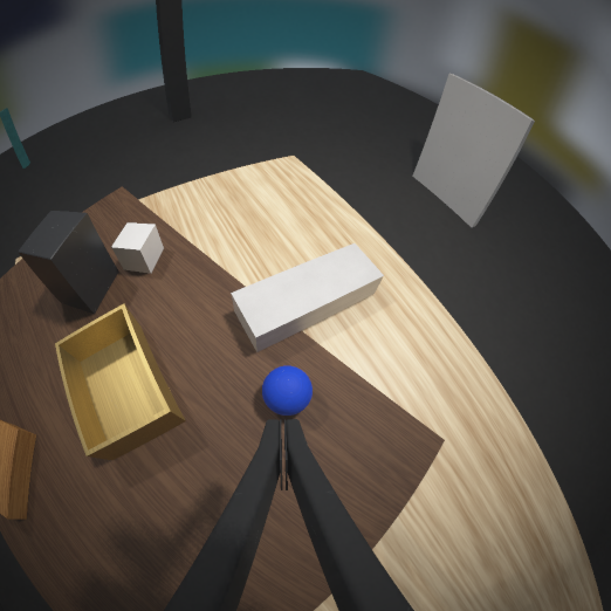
Input: What distance is the block at pixel 304,295 from the camera at?
Output: 25 cm
Input: How far am I from the ball, measured at the fingertips?
Output: 10 cm
Input: how far is the block at pixel 138,247 away from the gripper tips
Output: 25 cm
Input: How far am I from the block at pixel 70,259, measured at the fingertips?
Output: 24 cm
Input: how far sideways is the block at pixel 304,295 from the tool tip
Output: Right: 2 cm
Input: Along the viewing direction, how far away is the block at pixel 18,464?
Output: 15 cm
Input: How much approach distance remains between the fingertips and the spot at 362,274?
Output: 18 cm
Input: How far to go forward till I'm level with the tray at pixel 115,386?
Output: 12 cm
